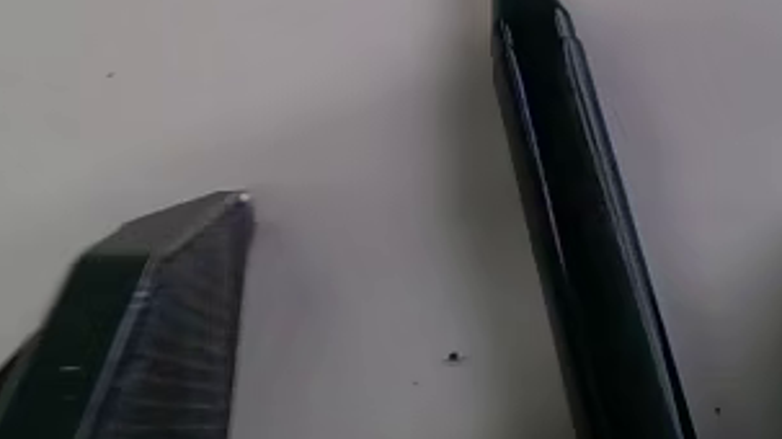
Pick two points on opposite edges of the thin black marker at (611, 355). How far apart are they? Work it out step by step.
Actual size ≈ 1.0 cm
Edge pixels: (560, 369), (667, 340)
Size in the image = √((667 − 560)² + (369 − 340)²) = 111 px
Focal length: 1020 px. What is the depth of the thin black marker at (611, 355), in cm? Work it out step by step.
Distance = focal length × actual size ÷ size in the image = 1020 × 1.0 ÷ 111 = 9.2 cm
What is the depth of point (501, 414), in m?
0.100
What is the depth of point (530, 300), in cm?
10.4
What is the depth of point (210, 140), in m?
0.113
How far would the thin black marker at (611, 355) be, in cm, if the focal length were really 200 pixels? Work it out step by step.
Distance = focal length × actual size ÷ size in the image = 200 × 1.0 ÷ 111 = 1.8 cm
